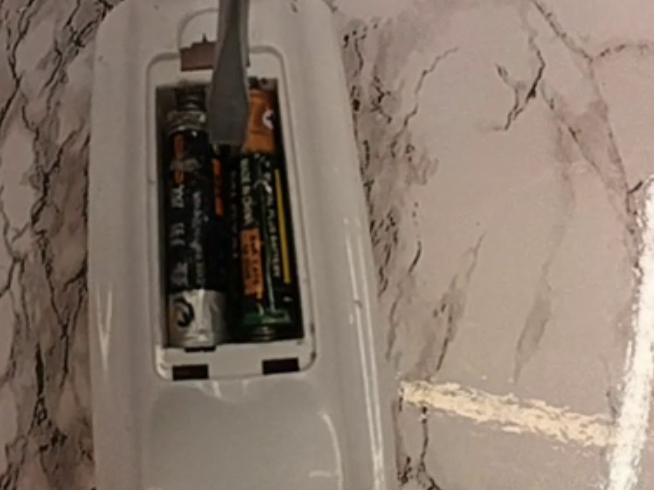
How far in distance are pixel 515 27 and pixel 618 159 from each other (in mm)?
48

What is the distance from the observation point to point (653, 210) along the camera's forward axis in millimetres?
143

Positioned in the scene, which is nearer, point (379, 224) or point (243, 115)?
point (243, 115)

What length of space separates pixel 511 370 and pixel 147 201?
9.3 cm

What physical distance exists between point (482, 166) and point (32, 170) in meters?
0.13

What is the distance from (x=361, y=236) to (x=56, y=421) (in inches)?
3.85

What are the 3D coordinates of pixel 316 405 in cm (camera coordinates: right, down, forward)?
(-0.1, 2.4, 8.6)

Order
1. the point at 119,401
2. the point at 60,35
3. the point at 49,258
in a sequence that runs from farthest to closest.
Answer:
the point at 60,35 → the point at 49,258 → the point at 119,401

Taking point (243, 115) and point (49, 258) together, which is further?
point (49, 258)

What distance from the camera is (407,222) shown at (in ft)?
0.48

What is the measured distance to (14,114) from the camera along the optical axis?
0.16 m

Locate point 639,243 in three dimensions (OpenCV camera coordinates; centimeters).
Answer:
(8.2, 0.0, 14.1)

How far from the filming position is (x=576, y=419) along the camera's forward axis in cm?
13.1

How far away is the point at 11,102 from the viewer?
16.5 cm

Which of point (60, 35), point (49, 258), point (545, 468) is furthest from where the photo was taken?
point (60, 35)

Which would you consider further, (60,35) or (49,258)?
(60,35)

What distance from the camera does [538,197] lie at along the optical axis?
146mm

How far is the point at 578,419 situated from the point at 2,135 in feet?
0.59

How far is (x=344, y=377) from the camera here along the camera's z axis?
0.09 m

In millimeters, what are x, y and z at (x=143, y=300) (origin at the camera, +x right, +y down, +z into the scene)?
(-28, 9, 88)

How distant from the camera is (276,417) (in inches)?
3.31

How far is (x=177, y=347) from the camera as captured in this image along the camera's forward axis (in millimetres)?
87

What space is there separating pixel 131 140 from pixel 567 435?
11.7 centimetres
